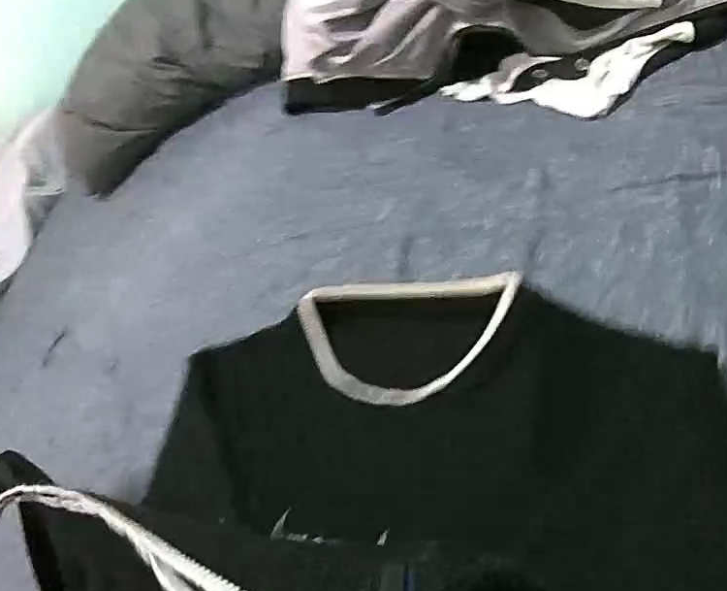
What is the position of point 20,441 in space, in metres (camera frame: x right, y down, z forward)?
(-0.450, 0.162, 0.670)

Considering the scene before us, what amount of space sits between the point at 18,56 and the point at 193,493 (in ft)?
4.793

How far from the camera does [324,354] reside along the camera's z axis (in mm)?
420

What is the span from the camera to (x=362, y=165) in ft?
1.904

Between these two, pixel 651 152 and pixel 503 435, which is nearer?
pixel 503 435

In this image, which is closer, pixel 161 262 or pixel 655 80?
pixel 655 80

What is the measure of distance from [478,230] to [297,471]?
8.45 inches

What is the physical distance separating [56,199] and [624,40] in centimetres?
118.1

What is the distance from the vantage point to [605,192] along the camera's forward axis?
393 millimetres

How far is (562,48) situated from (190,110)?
2.047 ft

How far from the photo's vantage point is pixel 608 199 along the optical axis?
0.388 m

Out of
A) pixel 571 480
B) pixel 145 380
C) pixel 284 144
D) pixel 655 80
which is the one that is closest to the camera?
pixel 571 480

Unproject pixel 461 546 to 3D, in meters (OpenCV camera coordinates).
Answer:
(0.049, 0.126, 0.280)

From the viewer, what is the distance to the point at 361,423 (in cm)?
36.6

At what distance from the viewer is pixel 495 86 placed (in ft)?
1.756

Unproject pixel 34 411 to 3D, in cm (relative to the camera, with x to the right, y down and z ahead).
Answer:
(-43.6, 12.8, 69.1)

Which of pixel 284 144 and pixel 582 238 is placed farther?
pixel 284 144

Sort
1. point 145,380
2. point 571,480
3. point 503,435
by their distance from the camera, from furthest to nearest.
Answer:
1. point 145,380
2. point 503,435
3. point 571,480

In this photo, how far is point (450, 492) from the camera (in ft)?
1.001

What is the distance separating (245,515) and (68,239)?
0.845 metres

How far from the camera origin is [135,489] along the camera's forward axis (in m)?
0.474

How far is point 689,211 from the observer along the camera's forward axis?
1.129 ft

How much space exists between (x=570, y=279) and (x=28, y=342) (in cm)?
81.6
